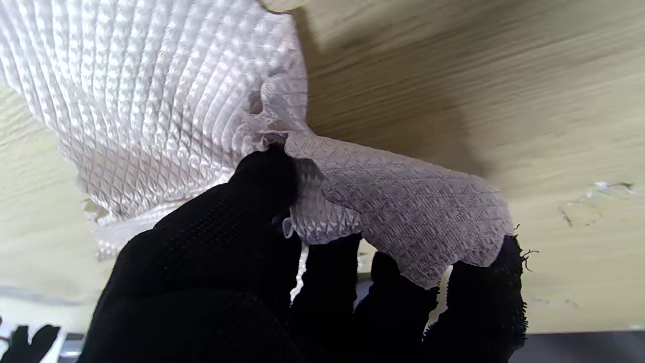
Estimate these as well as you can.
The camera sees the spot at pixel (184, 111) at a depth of 9.2 cm.
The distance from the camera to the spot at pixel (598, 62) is 7.5 cm.
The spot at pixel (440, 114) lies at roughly 9.3 cm from the camera.
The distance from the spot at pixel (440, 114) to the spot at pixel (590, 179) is 8.3 cm.
